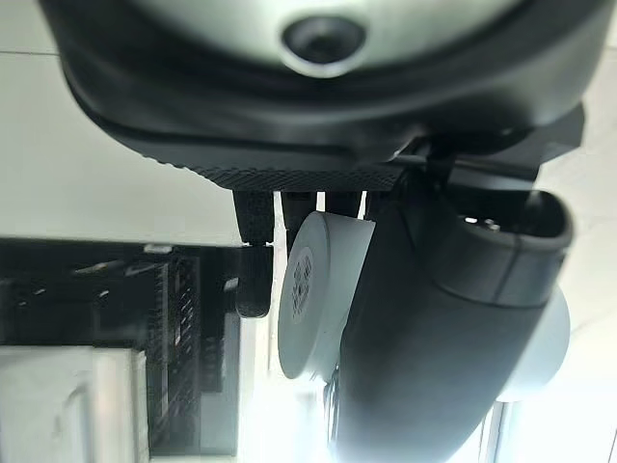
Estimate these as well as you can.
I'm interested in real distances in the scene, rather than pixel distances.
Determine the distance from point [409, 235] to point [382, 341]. 1.1 inches
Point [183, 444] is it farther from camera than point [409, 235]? Yes
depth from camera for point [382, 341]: 2.9 inches
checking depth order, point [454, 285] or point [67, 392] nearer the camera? Point [454, 285]
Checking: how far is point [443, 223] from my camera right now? 2.3 inches
